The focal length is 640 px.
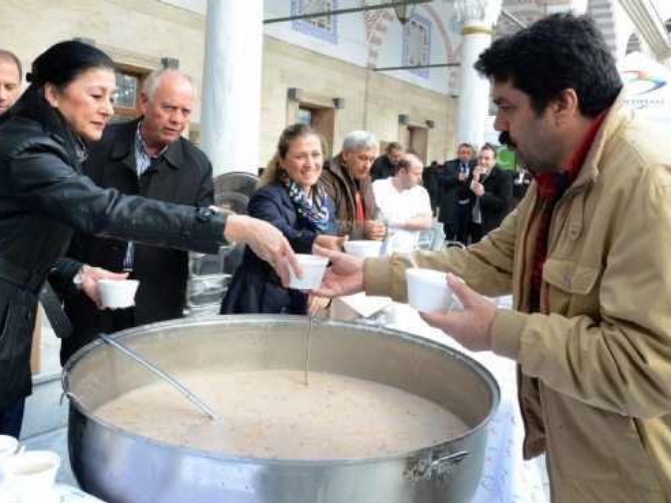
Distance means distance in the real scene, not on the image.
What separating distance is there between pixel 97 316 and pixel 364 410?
4.52 feet

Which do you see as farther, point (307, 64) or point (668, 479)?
point (307, 64)

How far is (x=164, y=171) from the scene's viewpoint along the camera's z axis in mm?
2631

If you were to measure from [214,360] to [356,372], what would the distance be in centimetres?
39

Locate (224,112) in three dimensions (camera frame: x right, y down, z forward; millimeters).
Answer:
(-846, -1058, 4850)

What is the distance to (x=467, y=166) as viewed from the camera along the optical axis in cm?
788

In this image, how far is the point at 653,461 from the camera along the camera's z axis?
4.14 ft

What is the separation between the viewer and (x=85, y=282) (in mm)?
1894

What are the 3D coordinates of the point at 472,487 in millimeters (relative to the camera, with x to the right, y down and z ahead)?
(251, 433, 1193)

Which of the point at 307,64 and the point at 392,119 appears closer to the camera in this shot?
the point at 307,64

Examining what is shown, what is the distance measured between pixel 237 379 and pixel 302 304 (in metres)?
1.24

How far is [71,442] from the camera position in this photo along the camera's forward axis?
43.9 inches

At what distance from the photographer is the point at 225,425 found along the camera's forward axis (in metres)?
1.38

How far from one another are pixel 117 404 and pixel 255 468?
2.29 feet

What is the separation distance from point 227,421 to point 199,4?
9.68 meters

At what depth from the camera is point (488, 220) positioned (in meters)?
7.20

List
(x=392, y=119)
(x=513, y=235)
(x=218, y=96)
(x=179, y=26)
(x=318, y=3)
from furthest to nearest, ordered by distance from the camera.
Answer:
(x=392, y=119)
(x=318, y=3)
(x=179, y=26)
(x=218, y=96)
(x=513, y=235)

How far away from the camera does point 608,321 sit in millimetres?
1171

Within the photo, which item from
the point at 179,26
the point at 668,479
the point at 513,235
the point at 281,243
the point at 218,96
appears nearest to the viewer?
the point at 668,479

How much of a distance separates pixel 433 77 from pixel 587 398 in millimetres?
16956

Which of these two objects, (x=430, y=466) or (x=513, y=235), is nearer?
(x=430, y=466)

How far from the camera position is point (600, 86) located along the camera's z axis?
133 centimetres

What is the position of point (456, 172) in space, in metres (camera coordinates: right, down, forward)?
(1.48, -0.98, 8.00)
